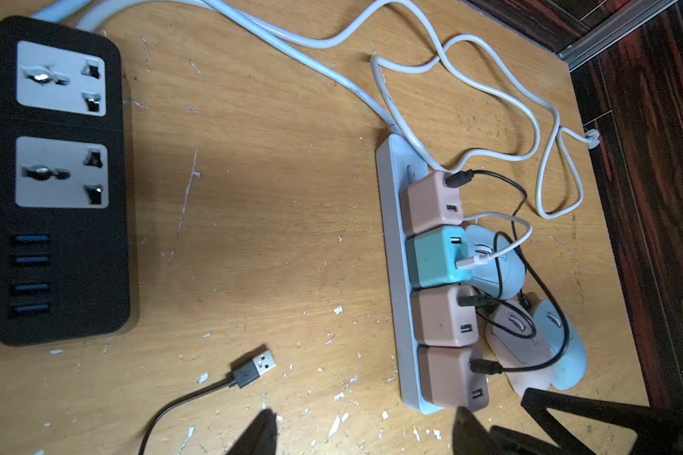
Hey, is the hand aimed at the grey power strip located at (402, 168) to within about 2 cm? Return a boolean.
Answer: false
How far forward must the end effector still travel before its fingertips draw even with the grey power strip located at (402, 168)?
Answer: 0.207 m
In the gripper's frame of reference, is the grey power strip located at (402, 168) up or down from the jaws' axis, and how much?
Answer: up 0.033 m
